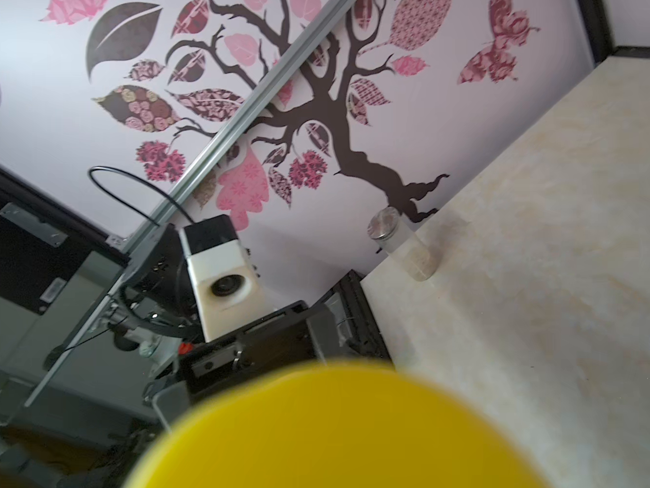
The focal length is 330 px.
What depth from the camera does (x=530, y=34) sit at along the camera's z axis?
0.659 meters

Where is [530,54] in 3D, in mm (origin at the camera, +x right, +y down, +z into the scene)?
(448, -384, 678)

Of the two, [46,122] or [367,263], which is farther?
[367,263]

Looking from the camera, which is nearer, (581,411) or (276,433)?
(276,433)

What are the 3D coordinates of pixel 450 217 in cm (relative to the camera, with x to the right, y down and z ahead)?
(28.6, -5.7, 71.9)

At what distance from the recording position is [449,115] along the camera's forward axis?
2.334 ft

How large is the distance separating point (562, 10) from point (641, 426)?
728mm

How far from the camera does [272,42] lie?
58.4 cm

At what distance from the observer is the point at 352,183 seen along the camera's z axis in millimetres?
749

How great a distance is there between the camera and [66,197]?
645 millimetres

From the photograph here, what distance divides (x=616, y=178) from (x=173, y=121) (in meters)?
0.767

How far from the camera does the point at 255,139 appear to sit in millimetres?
667

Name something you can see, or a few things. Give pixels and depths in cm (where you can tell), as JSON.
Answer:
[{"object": "blurred yellow cap", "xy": [336, 456]}, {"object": "metal lid", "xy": [383, 223], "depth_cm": 62.0}]

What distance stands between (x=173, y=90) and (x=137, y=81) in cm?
5.5

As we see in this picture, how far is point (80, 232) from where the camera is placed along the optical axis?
0.664m

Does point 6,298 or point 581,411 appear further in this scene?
point 6,298

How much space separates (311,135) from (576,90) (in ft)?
1.878

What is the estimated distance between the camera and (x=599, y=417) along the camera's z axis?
1.199 ft
